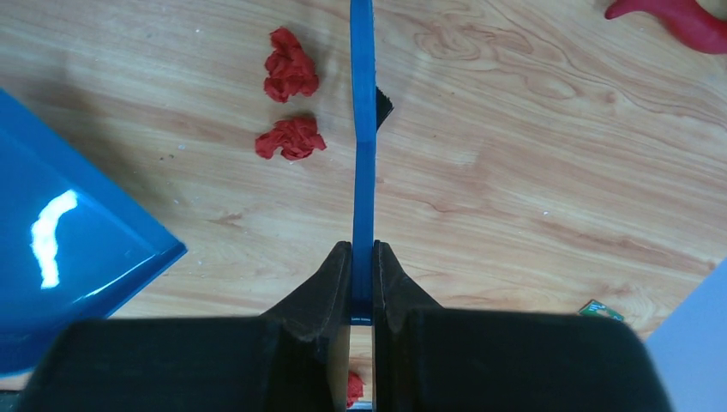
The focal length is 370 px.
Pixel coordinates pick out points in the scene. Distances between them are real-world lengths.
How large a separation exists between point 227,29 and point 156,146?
8.5 centimetres

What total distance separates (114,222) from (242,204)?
7.9cm

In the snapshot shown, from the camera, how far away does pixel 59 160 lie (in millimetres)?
201

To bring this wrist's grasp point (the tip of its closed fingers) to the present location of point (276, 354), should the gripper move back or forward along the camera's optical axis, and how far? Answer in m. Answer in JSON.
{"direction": "back", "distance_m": 0.114}

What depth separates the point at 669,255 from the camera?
0.38 m

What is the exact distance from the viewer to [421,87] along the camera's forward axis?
241 mm

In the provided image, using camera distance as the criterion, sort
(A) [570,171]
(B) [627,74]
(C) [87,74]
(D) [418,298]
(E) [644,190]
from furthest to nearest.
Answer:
(E) [644,190] → (A) [570,171] → (B) [627,74] → (C) [87,74] → (D) [418,298]

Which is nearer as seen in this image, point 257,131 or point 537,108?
point 257,131

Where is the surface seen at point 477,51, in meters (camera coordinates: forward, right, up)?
(0.236, 0.076, 0.098)

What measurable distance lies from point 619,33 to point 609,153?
0.09 meters

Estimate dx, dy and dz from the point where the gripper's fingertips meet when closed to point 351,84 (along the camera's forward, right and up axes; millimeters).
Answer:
(83, 0, 93)

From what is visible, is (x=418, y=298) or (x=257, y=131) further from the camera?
(x=257, y=131)

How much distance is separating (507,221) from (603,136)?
98 millimetres

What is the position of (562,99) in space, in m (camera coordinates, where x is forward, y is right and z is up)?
(0.264, 0.147, 0.076)

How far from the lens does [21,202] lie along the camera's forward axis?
0.22 meters

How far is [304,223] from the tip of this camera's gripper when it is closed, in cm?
13.2

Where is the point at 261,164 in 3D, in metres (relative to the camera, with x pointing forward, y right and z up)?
(0.248, -0.066, 0.027)

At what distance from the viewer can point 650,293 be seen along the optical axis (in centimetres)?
40.4

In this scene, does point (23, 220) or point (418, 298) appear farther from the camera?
point (23, 220)

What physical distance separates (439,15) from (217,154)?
16.4cm

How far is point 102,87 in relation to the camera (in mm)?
207

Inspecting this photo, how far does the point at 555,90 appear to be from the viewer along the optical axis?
0.26 meters

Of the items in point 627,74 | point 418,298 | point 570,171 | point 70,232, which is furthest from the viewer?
point 570,171

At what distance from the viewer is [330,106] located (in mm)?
236

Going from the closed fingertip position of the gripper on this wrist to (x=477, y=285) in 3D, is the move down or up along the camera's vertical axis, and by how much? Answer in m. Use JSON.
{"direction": "down", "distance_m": 0.059}

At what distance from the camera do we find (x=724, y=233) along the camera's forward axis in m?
0.38

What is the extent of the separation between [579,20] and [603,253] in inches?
8.90
